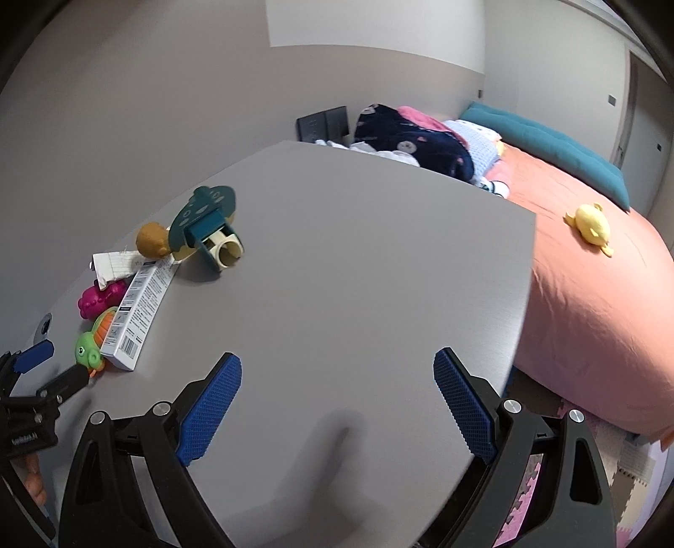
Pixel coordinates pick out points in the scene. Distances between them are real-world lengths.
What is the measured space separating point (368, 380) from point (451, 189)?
27.9 centimetres

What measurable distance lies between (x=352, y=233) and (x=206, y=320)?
16.1cm

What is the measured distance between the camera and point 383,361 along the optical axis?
6.57 inches

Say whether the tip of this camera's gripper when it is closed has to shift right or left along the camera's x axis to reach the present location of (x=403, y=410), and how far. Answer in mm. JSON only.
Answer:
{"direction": "right", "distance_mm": 40}

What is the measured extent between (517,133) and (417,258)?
1762 millimetres

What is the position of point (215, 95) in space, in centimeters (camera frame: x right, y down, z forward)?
(-20.8, -32.1, 31.9)

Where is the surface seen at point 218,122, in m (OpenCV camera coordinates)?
(-0.208, -0.284, 0.355)

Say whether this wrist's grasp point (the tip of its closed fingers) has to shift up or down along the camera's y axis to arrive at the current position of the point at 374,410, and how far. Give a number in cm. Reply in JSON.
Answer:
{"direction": "down", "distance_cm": 4.1}

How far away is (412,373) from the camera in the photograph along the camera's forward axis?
6.27 inches

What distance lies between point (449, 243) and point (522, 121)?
6.270 ft

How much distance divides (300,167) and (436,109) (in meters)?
1.106

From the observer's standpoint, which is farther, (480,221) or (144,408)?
(480,221)

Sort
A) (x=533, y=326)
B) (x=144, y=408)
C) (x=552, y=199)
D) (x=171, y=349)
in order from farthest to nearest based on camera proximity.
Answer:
(x=552, y=199), (x=533, y=326), (x=171, y=349), (x=144, y=408)

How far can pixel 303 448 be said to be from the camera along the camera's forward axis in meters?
0.131

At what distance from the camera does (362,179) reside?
1.103 ft

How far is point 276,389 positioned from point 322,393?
3.1cm

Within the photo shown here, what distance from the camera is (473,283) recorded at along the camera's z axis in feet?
0.670

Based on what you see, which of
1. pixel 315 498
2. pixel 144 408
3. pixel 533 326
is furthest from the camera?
pixel 533 326

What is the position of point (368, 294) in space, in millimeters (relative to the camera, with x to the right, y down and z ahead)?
(25, 8, 205)

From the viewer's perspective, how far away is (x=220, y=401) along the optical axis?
87mm

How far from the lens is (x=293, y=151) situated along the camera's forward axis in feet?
1.422

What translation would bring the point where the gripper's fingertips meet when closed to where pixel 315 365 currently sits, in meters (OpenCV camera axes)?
(-0.016, 0.018, 0.038)

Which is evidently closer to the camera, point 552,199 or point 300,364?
point 300,364

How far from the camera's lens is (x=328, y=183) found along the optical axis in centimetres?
33.3

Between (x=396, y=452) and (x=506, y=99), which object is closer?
(x=396, y=452)

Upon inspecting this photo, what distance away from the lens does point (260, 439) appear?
13.4 centimetres

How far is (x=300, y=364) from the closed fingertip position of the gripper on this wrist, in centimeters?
5.1
